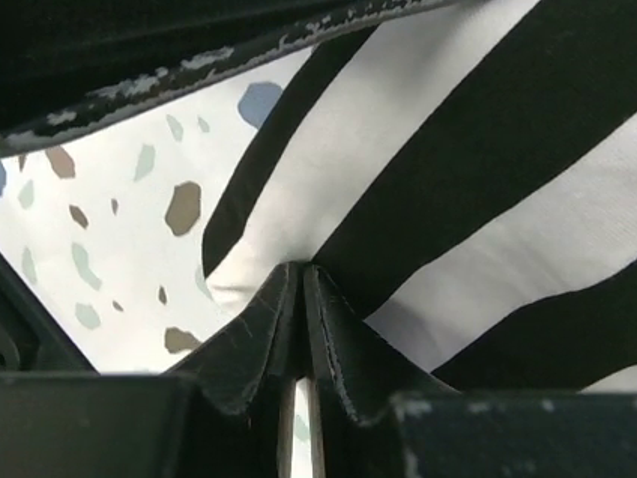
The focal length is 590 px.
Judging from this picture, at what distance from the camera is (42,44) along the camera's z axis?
5.9 centimetres

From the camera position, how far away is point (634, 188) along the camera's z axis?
0.115 meters

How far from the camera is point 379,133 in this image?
13.8 centimetres

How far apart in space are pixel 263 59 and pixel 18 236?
20.4cm

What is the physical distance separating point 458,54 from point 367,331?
0.206 ft

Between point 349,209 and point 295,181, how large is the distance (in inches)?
0.65

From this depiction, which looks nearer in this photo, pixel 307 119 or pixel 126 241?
pixel 307 119

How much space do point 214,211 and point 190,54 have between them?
0.377 feet

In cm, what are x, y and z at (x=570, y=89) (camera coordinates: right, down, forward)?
(4.9, -2.9, 11.5)

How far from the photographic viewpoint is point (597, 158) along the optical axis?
0.116 metres

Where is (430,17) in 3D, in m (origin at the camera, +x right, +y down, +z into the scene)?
(0.024, -0.048, 0.125)

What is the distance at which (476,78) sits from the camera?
0.402 feet

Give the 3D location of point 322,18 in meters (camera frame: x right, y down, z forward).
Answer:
(0.000, -0.027, 0.071)

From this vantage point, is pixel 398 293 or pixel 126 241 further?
pixel 126 241

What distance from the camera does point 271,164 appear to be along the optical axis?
156mm

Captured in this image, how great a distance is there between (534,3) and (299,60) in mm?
58

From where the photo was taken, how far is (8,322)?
242mm

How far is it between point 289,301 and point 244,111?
6.6 centimetres

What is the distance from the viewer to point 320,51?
141mm

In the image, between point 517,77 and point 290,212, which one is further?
point 290,212

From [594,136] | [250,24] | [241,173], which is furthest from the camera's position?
[241,173]

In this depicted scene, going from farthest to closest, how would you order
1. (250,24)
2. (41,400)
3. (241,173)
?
(241,173)
(250,24)
(41,400)

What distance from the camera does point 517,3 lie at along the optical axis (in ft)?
0.376
